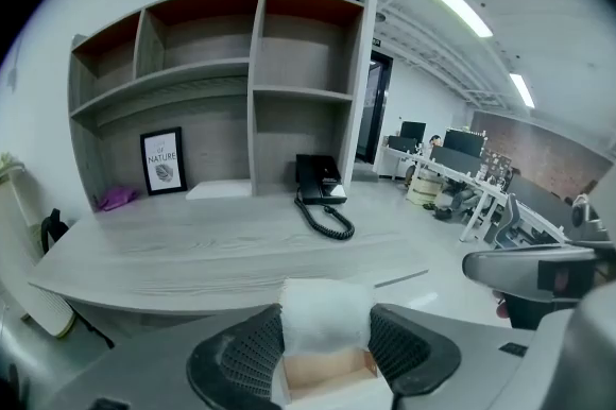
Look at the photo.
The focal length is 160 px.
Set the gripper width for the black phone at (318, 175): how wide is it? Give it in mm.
~123 millimeters

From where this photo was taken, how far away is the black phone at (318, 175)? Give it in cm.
~43.7 centimeters

